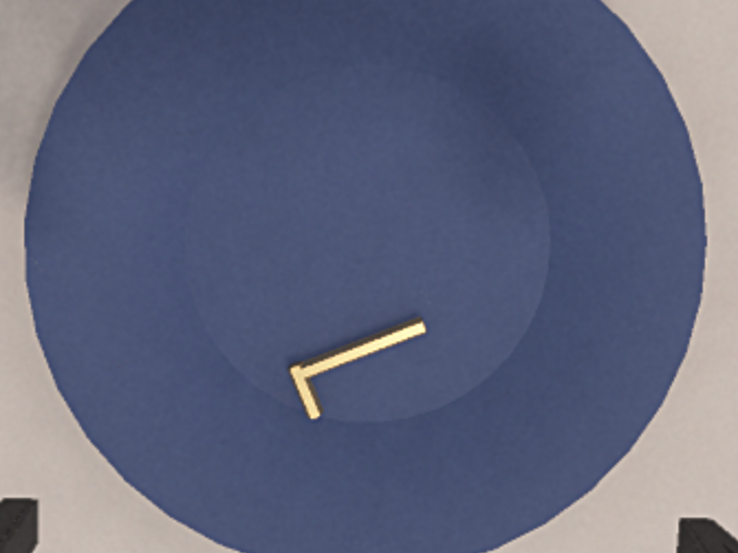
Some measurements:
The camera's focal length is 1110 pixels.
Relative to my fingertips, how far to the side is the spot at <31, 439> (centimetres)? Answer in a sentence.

The left/right displacement of the spot at <31, 439> relative to the tool tip is 7.8 centimetres to the left.

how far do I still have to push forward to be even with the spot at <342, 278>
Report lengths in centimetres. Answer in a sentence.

The forward offset of the spot at <342, 278> from the gripper's fingertips along the gripper's pointing direction is 9.2 centimetres.

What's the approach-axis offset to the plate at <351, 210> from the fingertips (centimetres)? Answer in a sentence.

Along the gripper's pointing direction, the plate at <351, 210> lies ahead of the fingertips by 9.2 centimetres.

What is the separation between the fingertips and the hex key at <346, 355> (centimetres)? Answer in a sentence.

The separation between the fingertips and the hex key at <346, 355> measures 8.8 centimetres.

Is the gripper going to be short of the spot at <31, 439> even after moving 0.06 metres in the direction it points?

Yes

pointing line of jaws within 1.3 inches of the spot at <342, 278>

Yes

